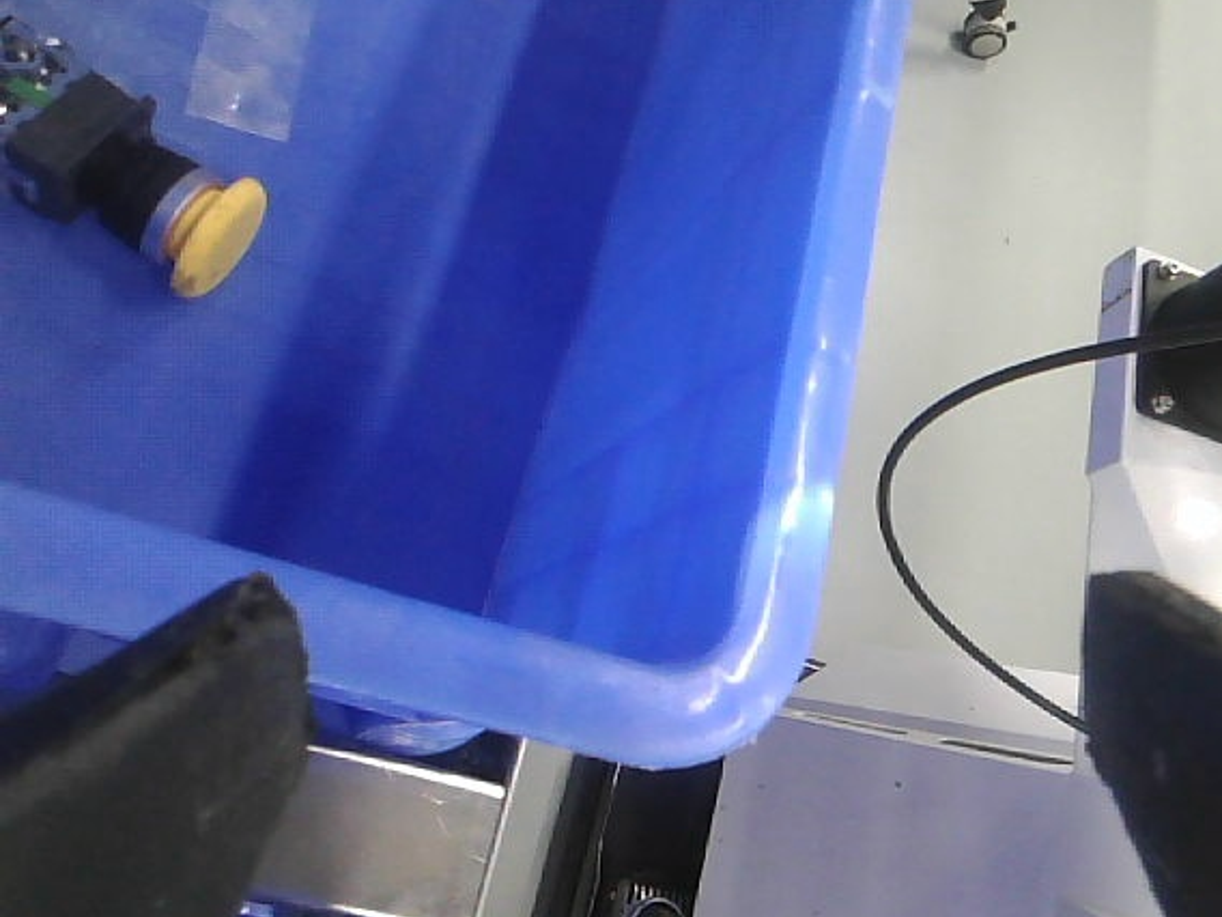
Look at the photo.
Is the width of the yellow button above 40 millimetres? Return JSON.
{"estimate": false}

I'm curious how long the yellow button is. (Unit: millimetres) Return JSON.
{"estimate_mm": 36}

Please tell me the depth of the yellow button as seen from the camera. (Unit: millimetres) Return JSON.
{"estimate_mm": 289}

